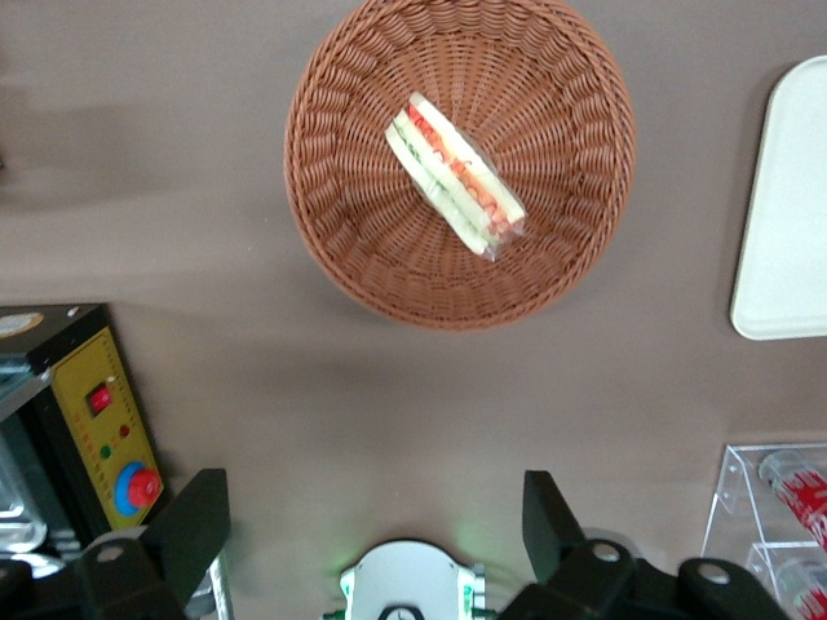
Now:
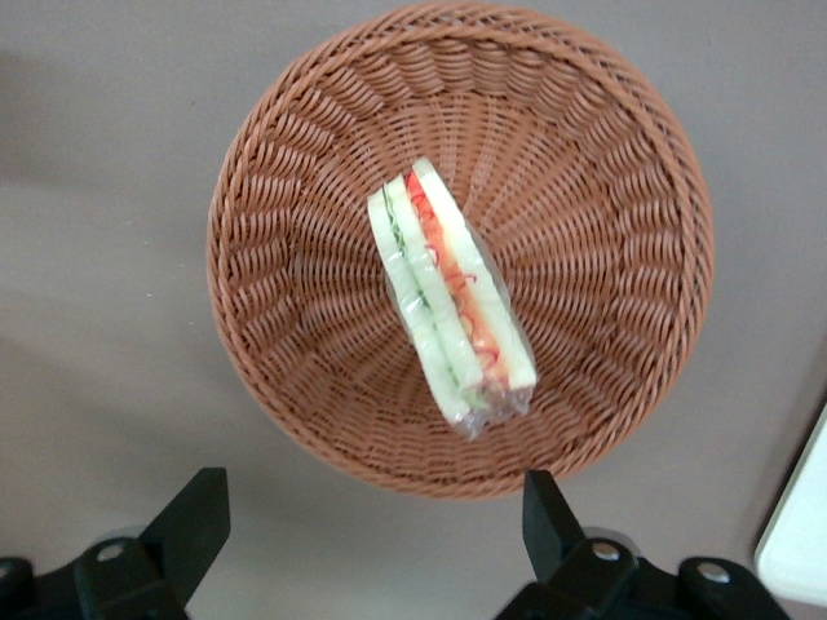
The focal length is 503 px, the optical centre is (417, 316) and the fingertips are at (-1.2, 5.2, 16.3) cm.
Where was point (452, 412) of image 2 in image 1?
[478, 248]
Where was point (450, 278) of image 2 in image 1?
[454, 167]
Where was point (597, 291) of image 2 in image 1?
[562, 152]
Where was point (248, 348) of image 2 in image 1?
[333, 259]
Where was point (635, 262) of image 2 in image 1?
[582, 123]
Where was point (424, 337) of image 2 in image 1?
[448, 209]
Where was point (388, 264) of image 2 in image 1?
[411, 170]
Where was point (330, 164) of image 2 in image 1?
[351, 116]
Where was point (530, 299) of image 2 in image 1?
[515, 171]
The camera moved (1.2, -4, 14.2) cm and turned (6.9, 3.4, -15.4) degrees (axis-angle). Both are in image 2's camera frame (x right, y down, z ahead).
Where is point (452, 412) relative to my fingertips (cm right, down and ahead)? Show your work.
In image 1: (478, 248)
Lens distortion: small
Corrected for the turn = (478, 248) rotated by (-6.9, -3.4, 15.4) degrees = (455, 323)
Parallax in y = 323 - 412 = -89 px
Pixels from centre = 323 - 316 = 7 px
Depth = (focal length * move down - pixels from centre * move ahead) / parallax = (503 * (-4) - 7 * 14.2) / (-89) = (-2012 - 99.4) / (-89) = -2111.4 / (-89) = 23.7 cm
Right of the camera = (x - centre x) * depth / focal length = (452 - 417) * 23.7 / 503 = 1.6 cm
Down from the camera = (y - centre y) * depth / focal length = (412 - 316) * 23.7 / 503 = 4.5 cm
Offset = (right, down, depth) - fingertips = (1.6, 4.5, 23.7) - (-1.2, 5.2, 16.3) = (2.8, -0.7, 7.4) cm
Would the fingertips close on that exact spot? no
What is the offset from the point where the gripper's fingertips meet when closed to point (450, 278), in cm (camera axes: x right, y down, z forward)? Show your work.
In image 1: (454, 167)
Lens distortion: small
Corrected for the turn = (454, 167) rotated by (-6.9, -3.4, 15.4) degrees = (453, 241)
Parallax in y = 241 - 278 = -37 px
Pixels from centre = 241 - 316 = -75 px
Depth = (focal length * move down - pixels from centre * move ahead) / parallax = (503 * (-4) - (-75) * 14.2) / (-37) = (-2012 - (-1065)) / (-37) = -947 / (-37) = 25.6 cm
Right of the camera = (x - centre x) * depth / focal length = (450 - 417) * 25.6 / 503 = 1.7 cm
Down from the camera = (y - centre y) * depth / focal length = (278 - 316) * 25.6 / 503 = -1.9 cm
Offset = (right, down, depth) - fingertips = (1.7, -1.9, 25.6) - (-1.2, 5.2, 16.3) = (2.9, -7.1, 9.3) cm
Would the fingertips close on that exact spot? no
